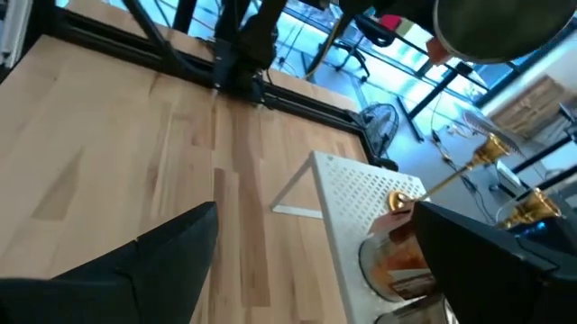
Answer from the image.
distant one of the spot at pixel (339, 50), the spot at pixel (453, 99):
The spot at pixel (453, 99).
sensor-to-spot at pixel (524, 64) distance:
4.72 metres.
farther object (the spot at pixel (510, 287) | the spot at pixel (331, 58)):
The spot at pixel (331, 58).
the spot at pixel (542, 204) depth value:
0.30 metres.
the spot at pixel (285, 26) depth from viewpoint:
3.34 metres.
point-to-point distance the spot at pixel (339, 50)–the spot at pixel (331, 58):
0.22 metres.
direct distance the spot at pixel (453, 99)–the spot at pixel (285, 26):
3.21 metres.
